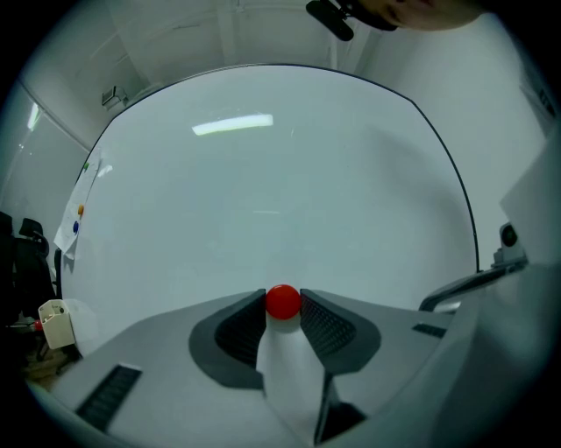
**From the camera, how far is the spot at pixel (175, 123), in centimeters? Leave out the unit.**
17.4

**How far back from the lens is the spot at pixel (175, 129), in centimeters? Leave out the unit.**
16.8

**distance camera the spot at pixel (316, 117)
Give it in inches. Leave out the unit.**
6.5

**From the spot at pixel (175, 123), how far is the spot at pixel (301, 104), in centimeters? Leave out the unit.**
23.5

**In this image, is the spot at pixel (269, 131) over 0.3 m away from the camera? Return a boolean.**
False

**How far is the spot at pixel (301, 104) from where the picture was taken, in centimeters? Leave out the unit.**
17.2

